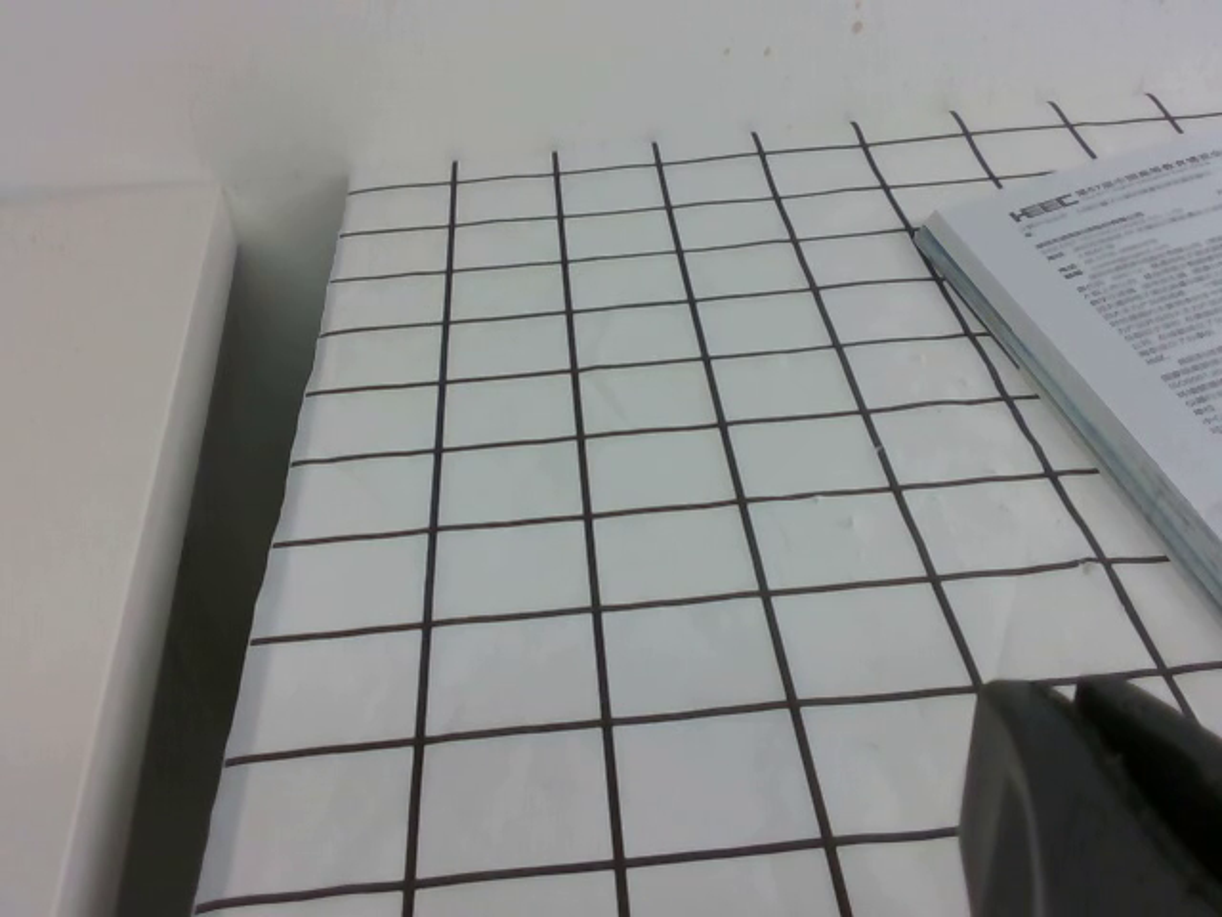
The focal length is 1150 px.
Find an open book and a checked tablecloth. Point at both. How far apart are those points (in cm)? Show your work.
Open book: at (1096, 285), depth ≈ 42.1 cm
Checked tablecloth: at (573, 533), depth ≈ 36.1 cm
Offset in the image plane ≈ 20.7 cm
Depth offset = 42.1 - 36.1 = 6.0 cm
Distance = √(offset in the image plane² + depth offset²) = √(20.7² + 6.0²) = 21.6 cm
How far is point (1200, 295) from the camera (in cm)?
40.6
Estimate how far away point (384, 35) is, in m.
0.524
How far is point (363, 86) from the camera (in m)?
0.538
